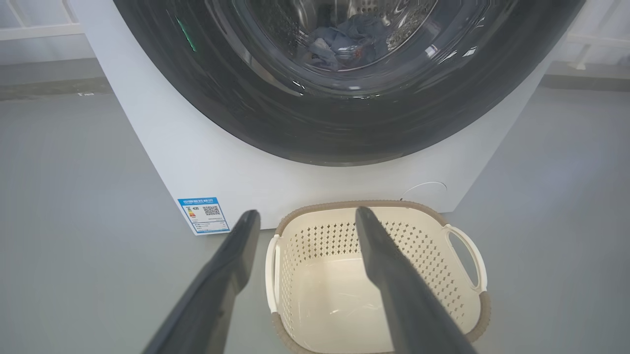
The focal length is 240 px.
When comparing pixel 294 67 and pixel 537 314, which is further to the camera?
pixel 537 314

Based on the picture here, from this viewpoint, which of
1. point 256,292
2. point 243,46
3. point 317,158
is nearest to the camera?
point 243,46

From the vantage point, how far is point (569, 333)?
376 mm

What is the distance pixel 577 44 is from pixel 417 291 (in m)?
1.933

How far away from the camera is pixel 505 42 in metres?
0.248

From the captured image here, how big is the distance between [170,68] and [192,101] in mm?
38

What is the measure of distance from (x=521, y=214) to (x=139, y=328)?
0.817m

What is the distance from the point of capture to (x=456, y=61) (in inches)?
10.79

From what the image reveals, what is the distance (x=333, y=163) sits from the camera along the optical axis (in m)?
0.343

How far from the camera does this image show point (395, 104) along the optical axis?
0.298 m

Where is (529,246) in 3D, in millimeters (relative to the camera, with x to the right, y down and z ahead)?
(461, 156, 500)

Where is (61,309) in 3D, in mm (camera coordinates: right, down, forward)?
(-439, 237, 390)

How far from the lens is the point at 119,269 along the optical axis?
17.62 inches

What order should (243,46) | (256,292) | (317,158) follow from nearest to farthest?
(243,46) < (317,158) < (256,292)

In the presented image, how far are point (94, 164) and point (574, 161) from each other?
1.425 meters

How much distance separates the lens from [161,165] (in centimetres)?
35.3

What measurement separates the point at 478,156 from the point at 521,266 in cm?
25.2

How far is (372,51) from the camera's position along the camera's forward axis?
372 mm

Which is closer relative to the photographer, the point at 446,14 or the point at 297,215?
the point at 446,14

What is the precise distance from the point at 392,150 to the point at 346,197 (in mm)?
155

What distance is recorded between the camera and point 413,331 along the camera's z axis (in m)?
0.057

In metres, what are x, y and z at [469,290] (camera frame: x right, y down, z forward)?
(0.213, 0.162, 0.325)
